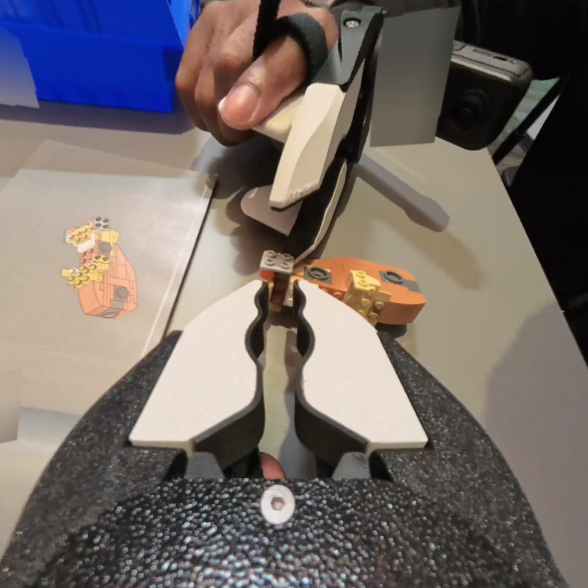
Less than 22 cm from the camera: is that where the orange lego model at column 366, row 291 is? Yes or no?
yes

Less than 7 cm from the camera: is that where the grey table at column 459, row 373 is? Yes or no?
no

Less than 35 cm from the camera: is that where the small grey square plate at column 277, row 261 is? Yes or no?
yes

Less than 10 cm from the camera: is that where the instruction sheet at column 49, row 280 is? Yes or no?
no

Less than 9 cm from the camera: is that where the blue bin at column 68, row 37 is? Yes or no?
no

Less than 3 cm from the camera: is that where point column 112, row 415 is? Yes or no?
no

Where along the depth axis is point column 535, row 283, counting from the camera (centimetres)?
23 cm

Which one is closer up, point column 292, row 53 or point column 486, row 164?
point column 292, row 53

